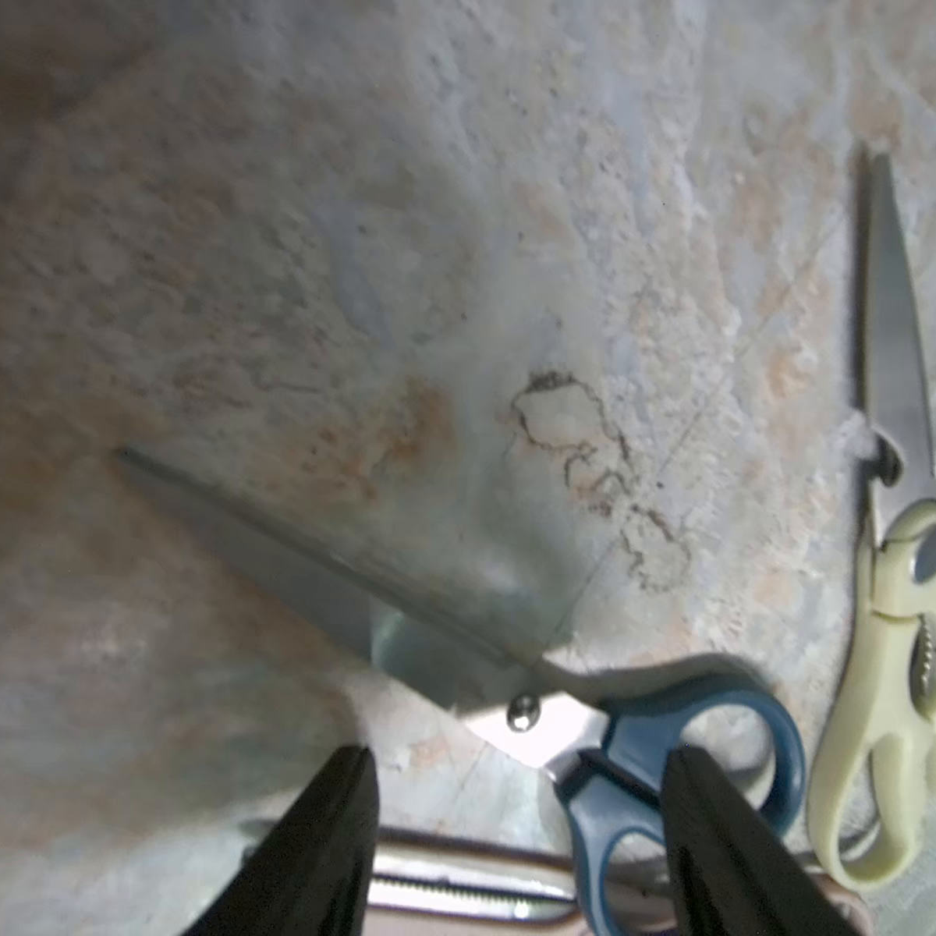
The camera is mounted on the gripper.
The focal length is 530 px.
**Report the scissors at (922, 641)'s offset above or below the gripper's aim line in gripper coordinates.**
Down 0.8 inches.

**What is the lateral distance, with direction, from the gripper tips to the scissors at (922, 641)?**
Right 4.6 inches.

